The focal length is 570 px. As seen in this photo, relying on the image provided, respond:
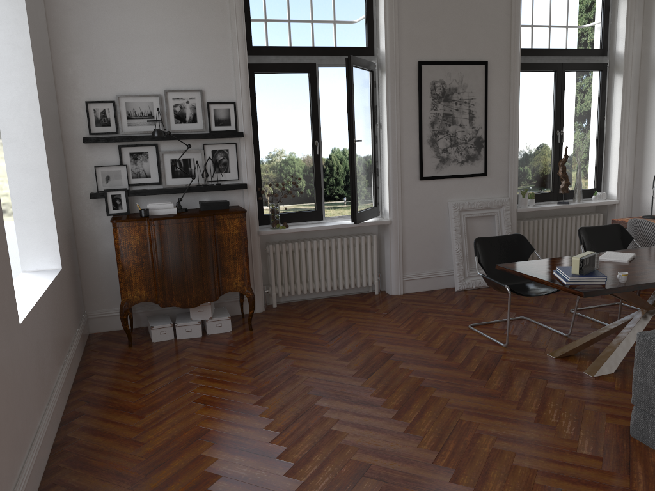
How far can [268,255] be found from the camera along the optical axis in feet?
21.0

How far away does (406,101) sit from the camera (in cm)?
639

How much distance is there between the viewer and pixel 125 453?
135 inches

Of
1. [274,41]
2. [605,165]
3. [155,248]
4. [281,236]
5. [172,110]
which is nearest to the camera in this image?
[155,248]

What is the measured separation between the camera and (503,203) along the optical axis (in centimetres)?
691

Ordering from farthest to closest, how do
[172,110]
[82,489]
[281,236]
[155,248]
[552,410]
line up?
[281,236], [172,110], [155,248], [552,410], [82,489]

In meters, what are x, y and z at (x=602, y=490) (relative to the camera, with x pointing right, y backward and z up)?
(1.40, -2.87, -1.18)

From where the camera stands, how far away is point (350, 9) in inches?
248

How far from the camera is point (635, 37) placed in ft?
23.4

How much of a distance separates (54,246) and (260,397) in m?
2.12

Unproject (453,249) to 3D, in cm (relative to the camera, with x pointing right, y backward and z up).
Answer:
(150, -677, 11)

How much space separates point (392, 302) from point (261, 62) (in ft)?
9.84

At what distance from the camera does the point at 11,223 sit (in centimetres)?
1999

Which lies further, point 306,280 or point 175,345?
point 306,280

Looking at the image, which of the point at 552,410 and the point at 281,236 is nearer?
the point at 552,410

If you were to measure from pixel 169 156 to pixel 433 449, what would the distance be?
3.89 metres

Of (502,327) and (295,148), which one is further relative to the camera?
(295,148)

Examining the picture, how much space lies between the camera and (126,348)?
5.29m

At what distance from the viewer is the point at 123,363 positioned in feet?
16.1

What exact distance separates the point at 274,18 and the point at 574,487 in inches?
207

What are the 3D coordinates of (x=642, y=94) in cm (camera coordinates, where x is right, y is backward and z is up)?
(403, -726, 209)

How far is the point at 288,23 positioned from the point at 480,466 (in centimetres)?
492

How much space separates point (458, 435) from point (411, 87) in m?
4.18
